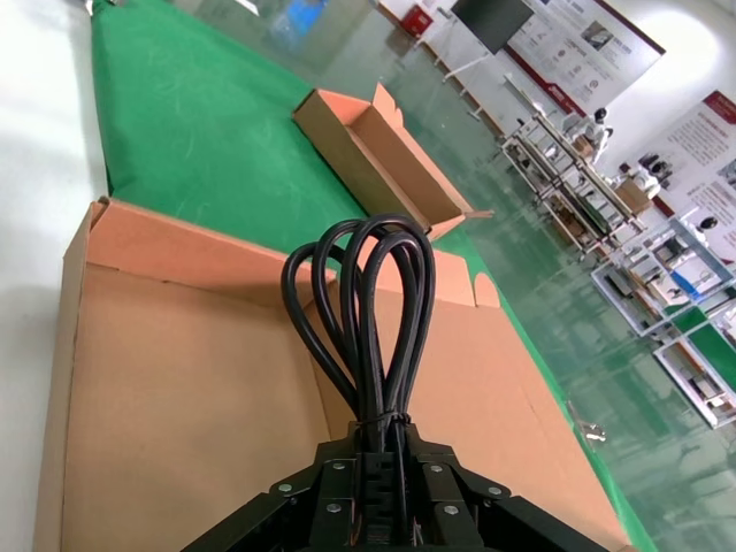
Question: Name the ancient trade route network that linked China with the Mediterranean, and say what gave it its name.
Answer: It was the Silk Road, named after the Chinese silk that was traded along it.

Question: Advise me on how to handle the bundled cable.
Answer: Hold it gently but firmly near the tie so the loops stay together, and avoid bending it sharply.

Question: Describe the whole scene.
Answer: A black gripper holds a bundled black cable above an open cardboard box, with a smaller open box further along on a green surface. Behind them is a large room with a shiny green floor, metal racks or carts, and posters on a white wall. A few people in light clothing are in the background, and the view is tilted.

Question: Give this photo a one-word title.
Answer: Packing

Question: Give me the depth of the point at 185,427. Measure in centimetres.
Answer: 25.3 centimeters

